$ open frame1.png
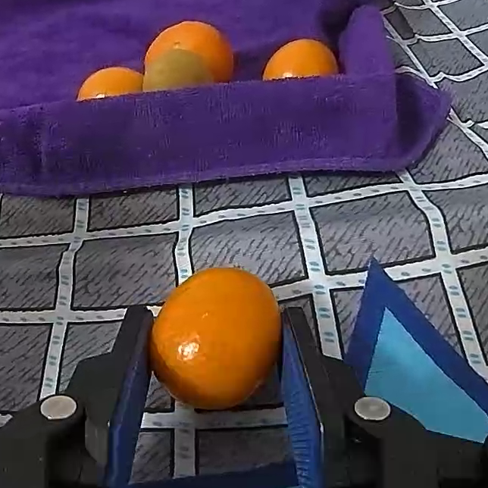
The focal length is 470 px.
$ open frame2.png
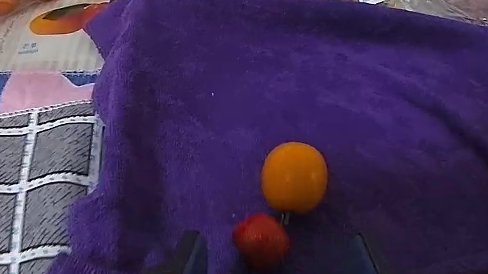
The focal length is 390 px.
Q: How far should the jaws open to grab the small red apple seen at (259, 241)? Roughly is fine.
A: 0.02 m
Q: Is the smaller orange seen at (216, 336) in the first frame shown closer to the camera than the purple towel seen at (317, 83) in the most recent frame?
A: yep
